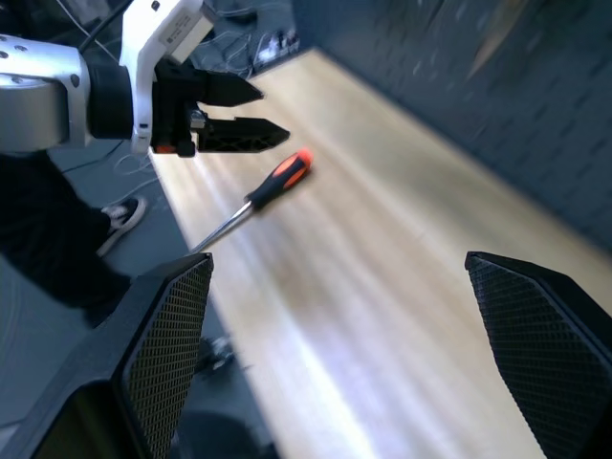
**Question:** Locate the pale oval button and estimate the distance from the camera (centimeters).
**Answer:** There isn't a pale oval button in this view.

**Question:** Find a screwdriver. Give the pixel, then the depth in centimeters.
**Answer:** (x=251, y=198), 40.3 cm

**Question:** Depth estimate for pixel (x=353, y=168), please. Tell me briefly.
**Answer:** The camera is separated from pixel (x=353, y=168) by 41.5 cm.

